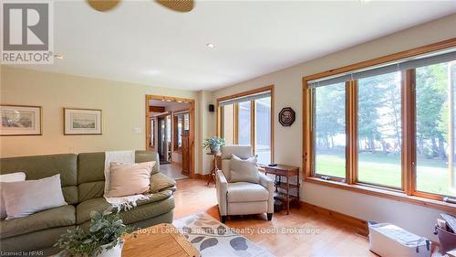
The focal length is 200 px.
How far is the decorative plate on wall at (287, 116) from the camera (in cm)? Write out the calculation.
Endpoints: (286, 106), (286, 127)
Real span ≈ 34.4 cm
Span in pixels = 127 - 106 = 21 px
Distance = focal length · real span / span in pixels = 200 · 34.4 / 21 = 327.6 cm
